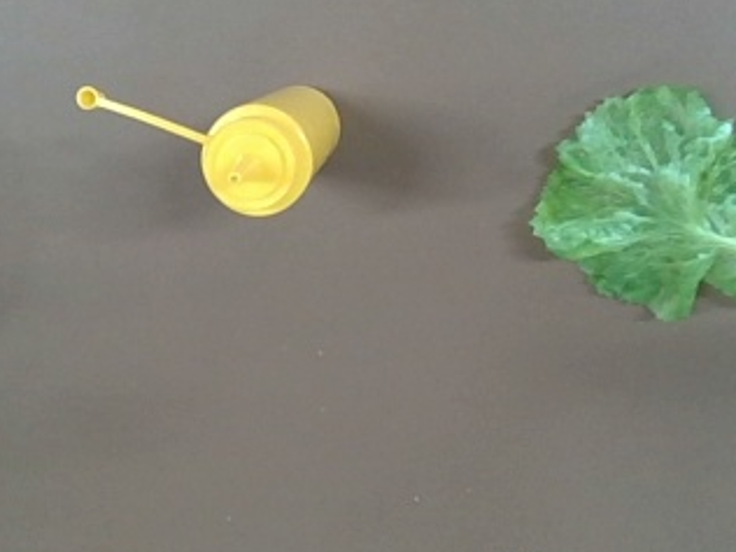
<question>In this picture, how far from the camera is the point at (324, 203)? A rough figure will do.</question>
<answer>Roughly 52 cm from the viewpoint.</answer>
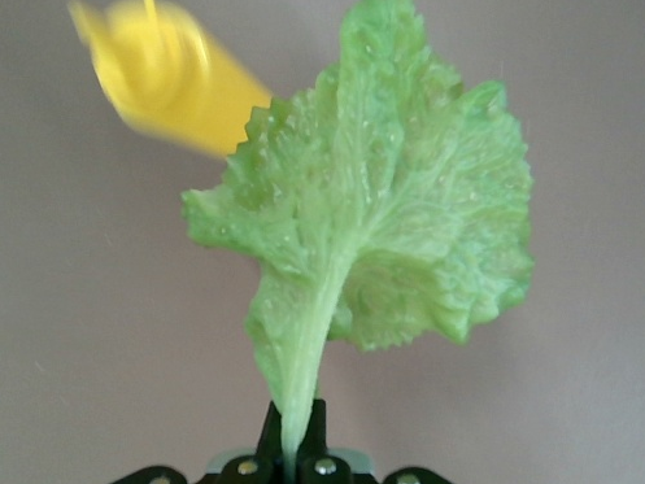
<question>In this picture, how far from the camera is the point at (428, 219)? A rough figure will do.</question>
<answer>Roughly 13 cm from the viewpoint.</answer>
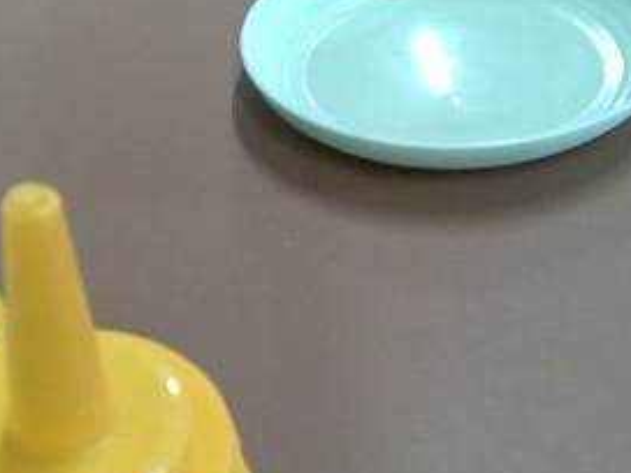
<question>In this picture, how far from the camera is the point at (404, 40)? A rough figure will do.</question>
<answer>Roughly 46 cm from the viewpoint.</answer>
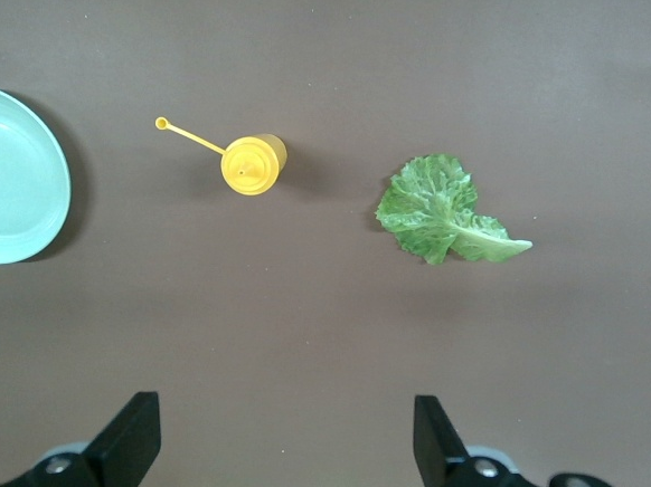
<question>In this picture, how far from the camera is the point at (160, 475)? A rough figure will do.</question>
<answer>Roughly 60 cm from the viewpoint.</answer>
